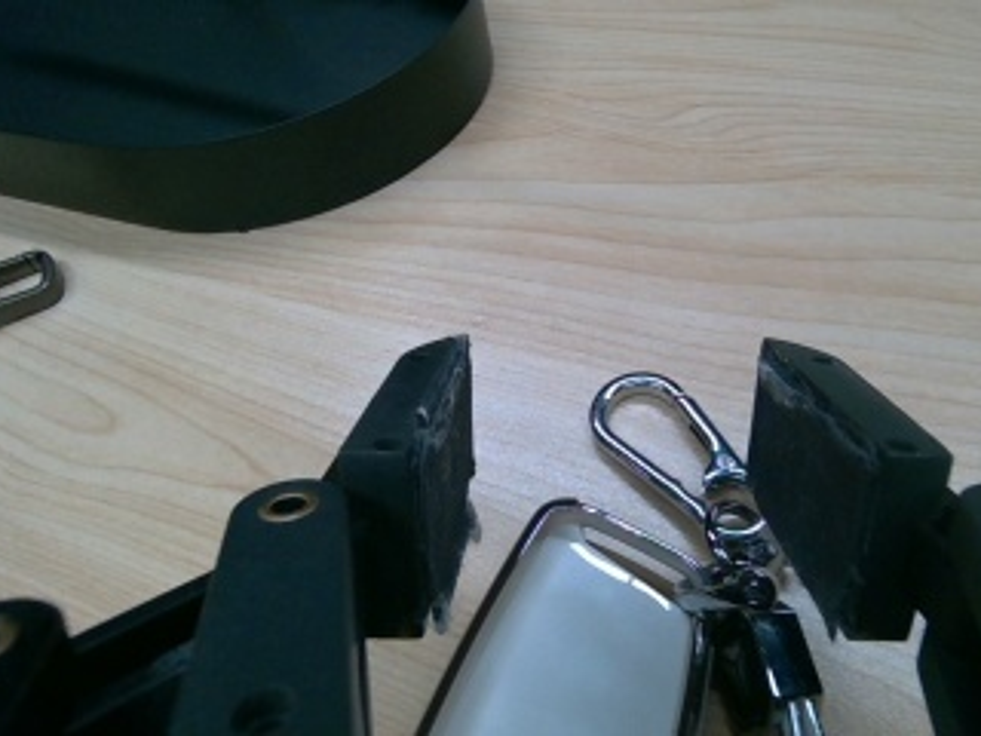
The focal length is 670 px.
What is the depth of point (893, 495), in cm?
7.0
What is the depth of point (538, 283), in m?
0.174
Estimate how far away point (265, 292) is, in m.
0.181
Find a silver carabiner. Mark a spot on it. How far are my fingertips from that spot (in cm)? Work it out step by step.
Where the fingertips would meet: pixel (612, 406), depth ≈ 11.2 cm
Silver carabiner: pixel (740, 538), depth ≈ 11.1 cm
Ahead = object depth − fingertip depth = 11.1 − 11.2 = -0.1 cm
Right of the fingertips ≈ 2.1 cm
Down from the fingertips ≈ 2.2 cm
Straight-line distance = √(ahead² + right² + down²) = √((-0.1)² + 2.1² + 2.2²) = 3.0 cm
